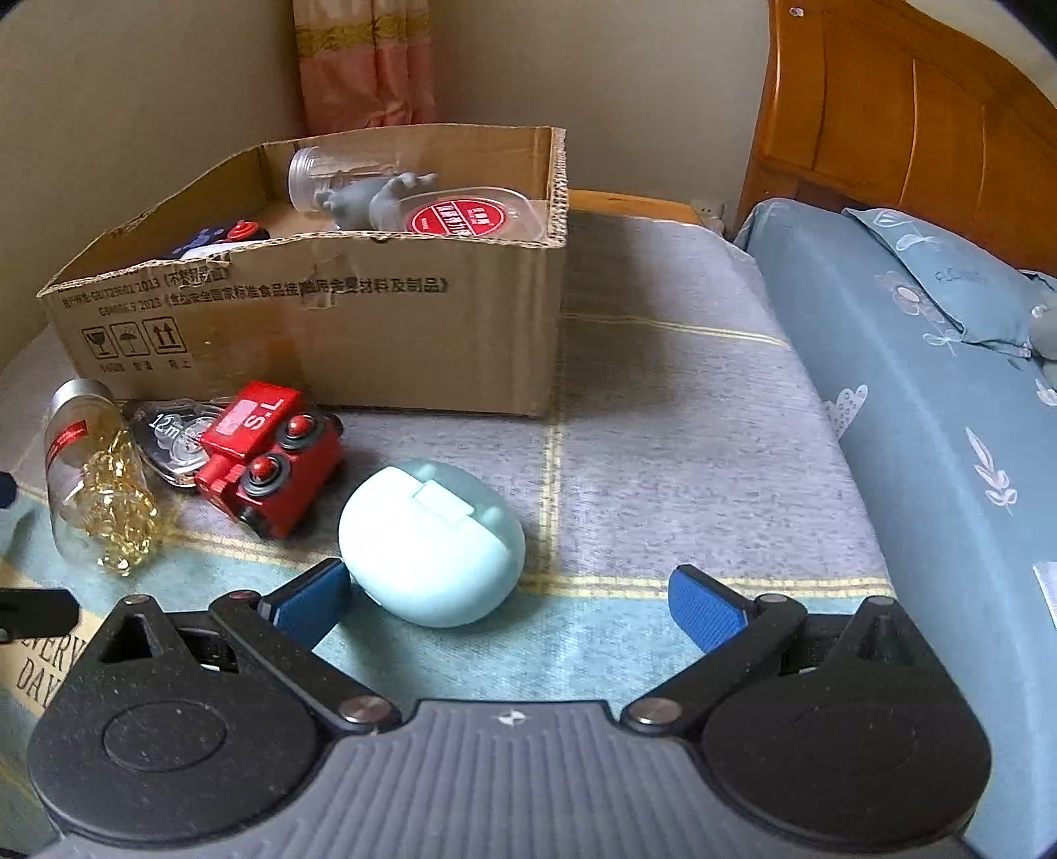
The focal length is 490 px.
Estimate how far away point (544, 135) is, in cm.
30.7
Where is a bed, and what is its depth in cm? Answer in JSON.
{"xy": [925, 396], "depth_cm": 40.5}
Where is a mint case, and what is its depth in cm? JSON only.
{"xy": [433, 541], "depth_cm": 12.1}
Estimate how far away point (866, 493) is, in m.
0.471
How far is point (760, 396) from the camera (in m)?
0.215
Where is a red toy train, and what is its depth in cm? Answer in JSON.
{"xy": [271, 455], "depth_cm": 14.8}
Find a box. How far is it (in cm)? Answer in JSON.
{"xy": [344, 330], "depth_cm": 16.4}
